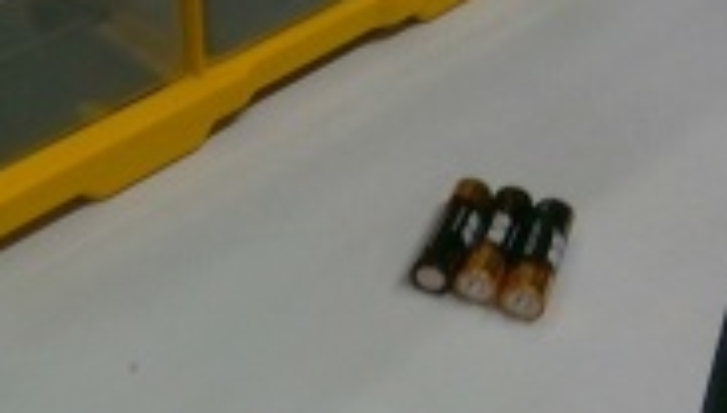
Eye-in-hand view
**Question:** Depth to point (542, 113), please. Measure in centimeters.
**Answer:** about 37.4 centimeters

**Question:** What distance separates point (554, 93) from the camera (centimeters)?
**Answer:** about 38.4 centimeters

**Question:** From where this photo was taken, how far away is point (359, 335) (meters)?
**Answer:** about 0.273 meters

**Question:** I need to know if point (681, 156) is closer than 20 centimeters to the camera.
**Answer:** no

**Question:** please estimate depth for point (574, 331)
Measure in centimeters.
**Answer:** about 28.3 centimeters

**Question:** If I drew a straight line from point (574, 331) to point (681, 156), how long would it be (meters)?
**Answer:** about 0.107 meters

